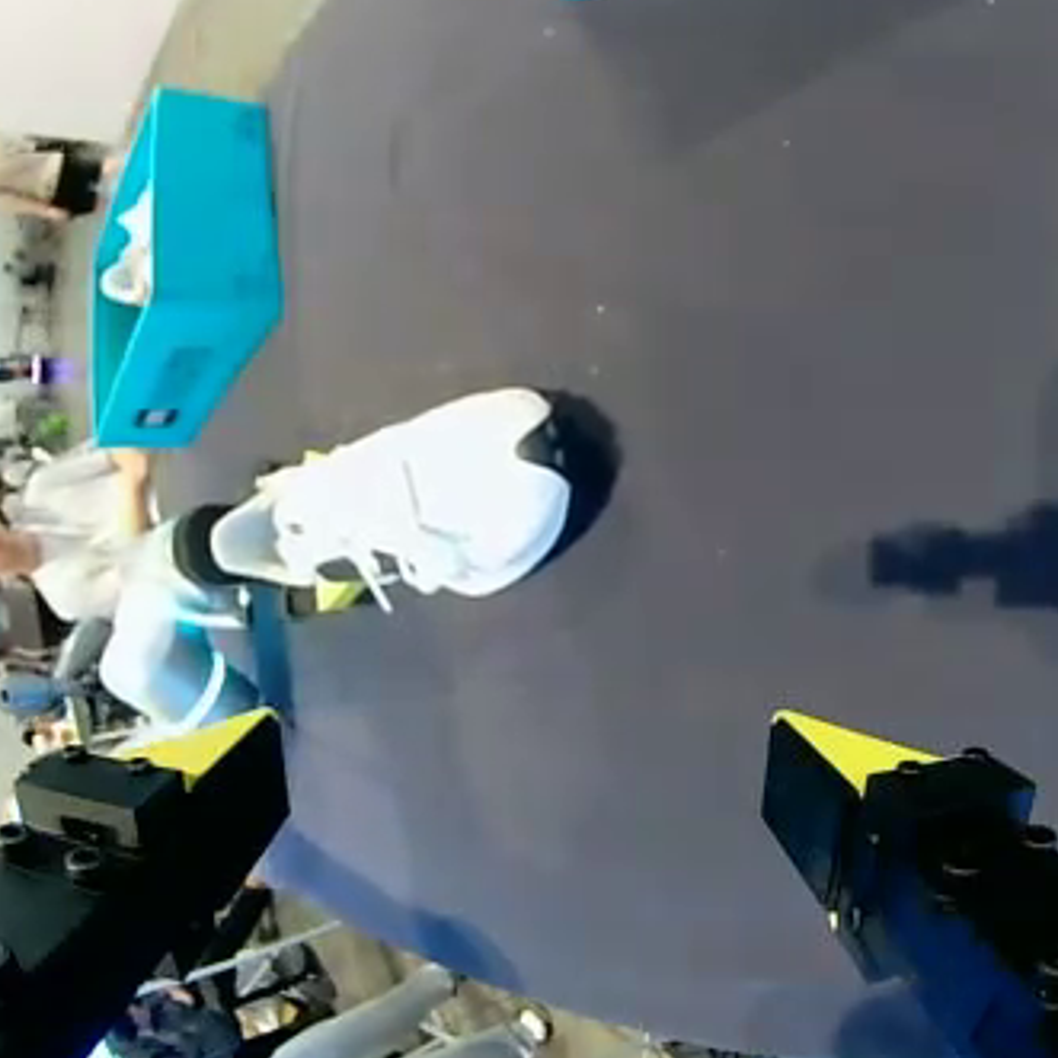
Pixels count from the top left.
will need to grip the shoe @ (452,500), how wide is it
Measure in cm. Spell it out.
Nine centimetres.

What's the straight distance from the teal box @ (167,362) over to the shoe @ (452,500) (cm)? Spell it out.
Forty-seven centimetres.

